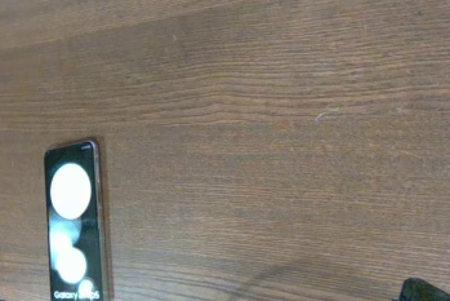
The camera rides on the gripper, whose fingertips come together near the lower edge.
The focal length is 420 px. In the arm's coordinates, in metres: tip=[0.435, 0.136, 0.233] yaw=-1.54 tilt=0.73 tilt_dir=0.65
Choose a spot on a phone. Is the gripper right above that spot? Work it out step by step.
Phone: pixel (79, 279)
Spot straight below the gripper: (352, 232)
Offset right in the picture ≈ -0.258 m
Offset up in the picture ≈ -0.054 m
Picture right, in the arm's axes = (cos(yaw), sin(yaw)) = (cos(-1.54), sin(-1.54)) = (0.031, -1.000)
Picture up, in the arm's axes = (-sin(yaw), cos(yaw)) = (1.000, 0.031)
Move = offset right * picture right + offset up * picture up = -0.258 * (0.031, -1.000) + (-0.054) * (1.000, 0.031) = (-0.062, 0.256) m
Target = tip + move = (0.435, 0.136) + (-0.062, 0.256) = (0.373, 0.392) m
Length of the move = sqrt((-0.062)^2 + 0.256^2) = 0.263 m
Lined up (within 0.02 m)? 0.263 >= 0.02, so no
